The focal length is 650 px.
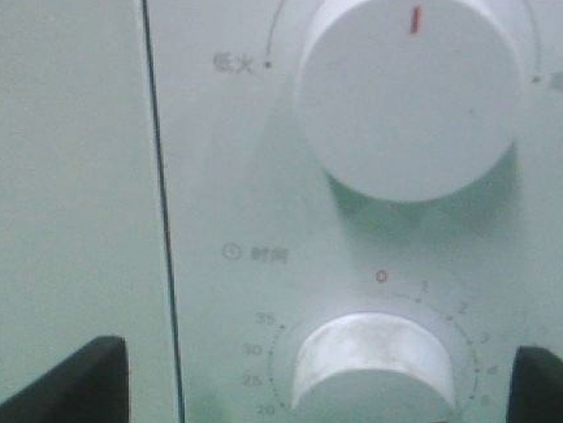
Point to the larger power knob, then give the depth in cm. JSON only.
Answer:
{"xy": [411, 83], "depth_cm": 10.1}

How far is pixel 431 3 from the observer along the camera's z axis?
0.096 m

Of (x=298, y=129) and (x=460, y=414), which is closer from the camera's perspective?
(x=298, y=129)

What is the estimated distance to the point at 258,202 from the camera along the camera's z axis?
0.425 ft

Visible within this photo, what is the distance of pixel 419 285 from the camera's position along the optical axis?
13.5cm

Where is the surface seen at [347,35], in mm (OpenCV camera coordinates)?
(10, -27, 99)

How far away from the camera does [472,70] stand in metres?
0.099

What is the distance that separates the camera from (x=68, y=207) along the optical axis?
0.136 meters

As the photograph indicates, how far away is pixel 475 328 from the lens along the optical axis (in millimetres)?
140

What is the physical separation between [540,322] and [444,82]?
65 mm

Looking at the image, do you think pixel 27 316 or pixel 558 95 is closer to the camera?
pixel 558 95

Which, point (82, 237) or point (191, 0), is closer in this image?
point (191, 0)

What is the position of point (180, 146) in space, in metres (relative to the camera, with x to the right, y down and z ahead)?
(-0.019, -0.012, 0.126)

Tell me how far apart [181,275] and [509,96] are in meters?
0.076

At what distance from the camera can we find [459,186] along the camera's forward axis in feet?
0.358

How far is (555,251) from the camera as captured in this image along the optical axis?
12.9cm

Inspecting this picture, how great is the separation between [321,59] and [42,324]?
9.2cm

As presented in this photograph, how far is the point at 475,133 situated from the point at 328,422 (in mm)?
69
